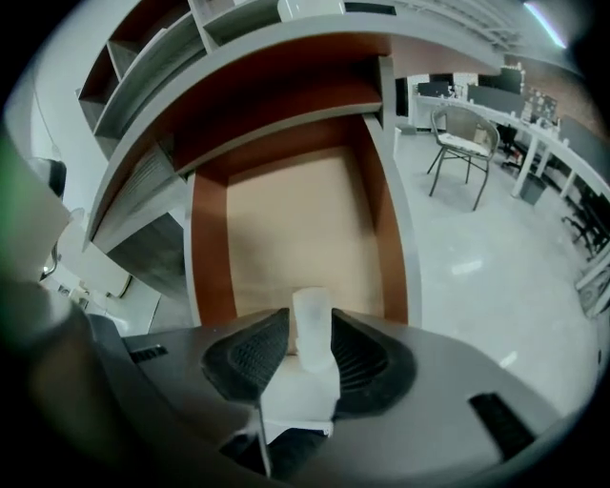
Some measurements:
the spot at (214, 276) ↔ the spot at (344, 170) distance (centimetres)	17.7
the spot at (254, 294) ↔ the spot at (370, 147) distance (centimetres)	18.2
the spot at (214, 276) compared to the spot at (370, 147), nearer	spot at (370, 147)
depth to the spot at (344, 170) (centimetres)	14.2
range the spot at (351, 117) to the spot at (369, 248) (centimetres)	12.5
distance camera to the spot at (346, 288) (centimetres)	13.3
